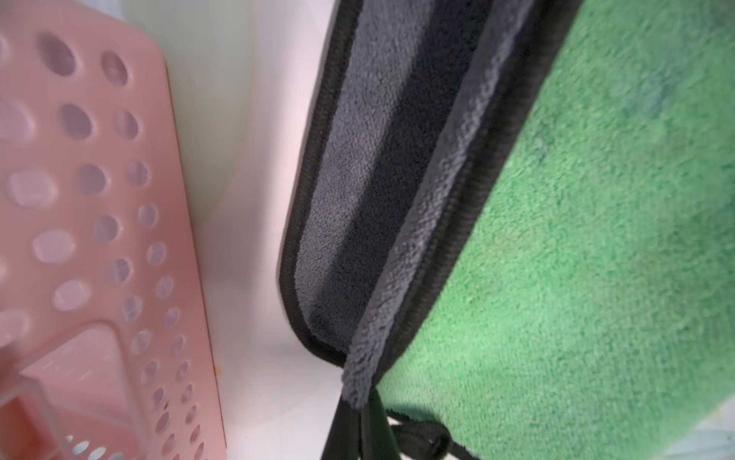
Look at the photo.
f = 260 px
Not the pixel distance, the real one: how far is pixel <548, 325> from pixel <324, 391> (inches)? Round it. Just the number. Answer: 5
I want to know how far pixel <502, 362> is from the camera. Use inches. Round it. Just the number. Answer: 4
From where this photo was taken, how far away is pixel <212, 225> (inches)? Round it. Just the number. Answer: 5
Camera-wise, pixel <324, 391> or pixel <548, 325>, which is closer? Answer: pixel <548, 325>
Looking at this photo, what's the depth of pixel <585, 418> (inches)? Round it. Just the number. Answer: 4
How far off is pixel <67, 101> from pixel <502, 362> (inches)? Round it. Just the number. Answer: 6
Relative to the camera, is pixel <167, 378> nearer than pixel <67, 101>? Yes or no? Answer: no
